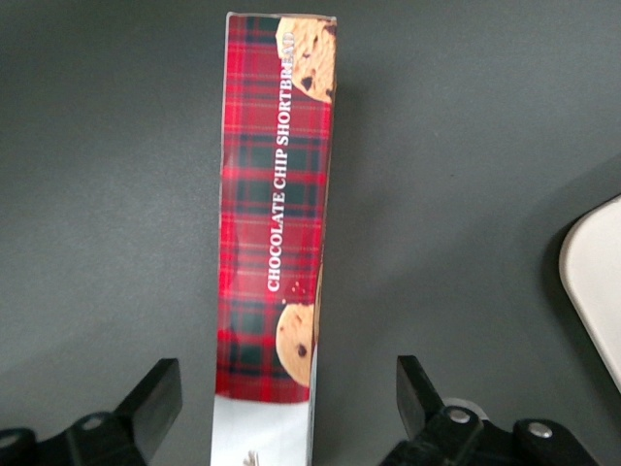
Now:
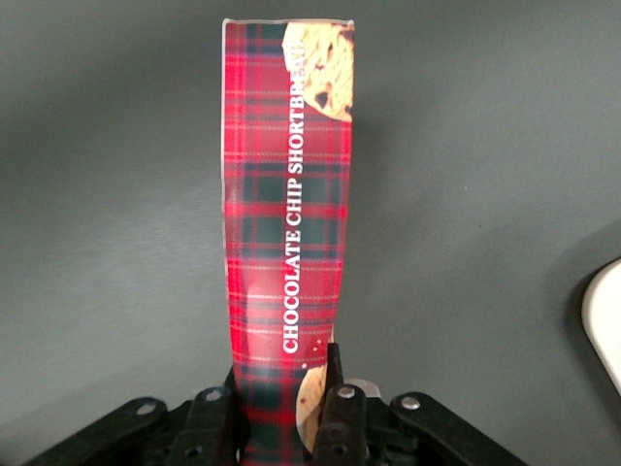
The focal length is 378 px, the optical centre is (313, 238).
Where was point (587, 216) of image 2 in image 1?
[564, 163]
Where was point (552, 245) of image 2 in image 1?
[528, 194]
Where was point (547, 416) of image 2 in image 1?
[522, 372]
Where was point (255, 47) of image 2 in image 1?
moved
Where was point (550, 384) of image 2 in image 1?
[525, 340]
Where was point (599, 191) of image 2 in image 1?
[577, 137]
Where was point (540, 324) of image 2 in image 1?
[516, 278]
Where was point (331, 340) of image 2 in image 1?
moved
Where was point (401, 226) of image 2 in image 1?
[370, 177]
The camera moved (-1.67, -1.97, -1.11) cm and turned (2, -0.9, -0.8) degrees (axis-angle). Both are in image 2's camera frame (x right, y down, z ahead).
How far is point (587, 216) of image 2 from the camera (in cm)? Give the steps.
Same point in image 1: (564, 163)
Lens distortion: small
Corrected for the turn = (564, 163) rotated by (-2, 0.9, 0.8) degrees = (572, 179)
Shift in y = 179 - 216 = -37 px
Pixels from centre = 179 - 238 = -59 px
Depth = (focal length * move down - pixels from centre * move ahead) / shift = (378 * (-1.97) - (-59) * (-1.11)) / (-37) = (-744.66 - 65.49) / (-37) = -810.15 / (-37) = 21.9 cm
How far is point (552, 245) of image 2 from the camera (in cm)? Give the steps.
Same point in image 1: (528, 194)
Lens distortion: small
Corrected for the turn = (528, 194) rotated by (-2, 0.9, 0.8) degrees = (536, 210)
Shift in y = 210 - 245 = -35 px
Pixels from centre = 210 - 238 = -28 px
Depth = (focal length * move down - pixels from centre * move ahead) / shift = (378 * (-1.97) - (-28) * (-1.11)) / (-35) = (-744.66 - 31.08) / (-35) = -775.74 / (-35) = 22.2 cm
